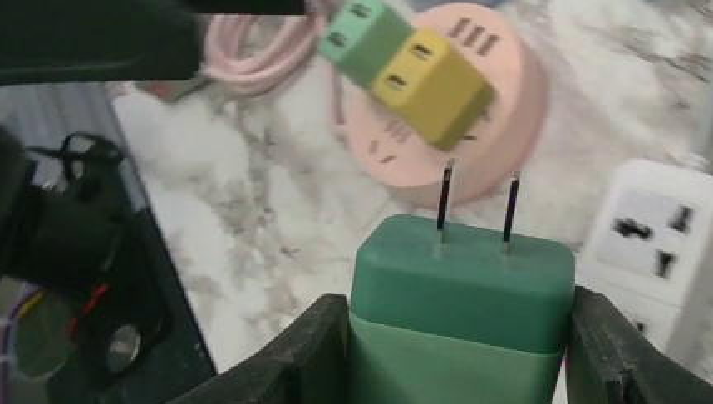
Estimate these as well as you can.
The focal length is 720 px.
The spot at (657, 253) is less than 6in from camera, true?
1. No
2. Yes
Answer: 1. No
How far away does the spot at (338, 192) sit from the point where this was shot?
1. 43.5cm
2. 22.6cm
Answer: 1. 43.5cm
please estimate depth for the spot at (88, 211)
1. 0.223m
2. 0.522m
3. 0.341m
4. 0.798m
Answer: 2. 0.522m
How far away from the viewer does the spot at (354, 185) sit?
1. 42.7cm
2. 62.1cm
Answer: 1. 42.7cm
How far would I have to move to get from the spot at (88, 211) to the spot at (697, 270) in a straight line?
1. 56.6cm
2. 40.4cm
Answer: 2. 40.4cm
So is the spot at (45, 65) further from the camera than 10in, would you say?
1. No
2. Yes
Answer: 1. No
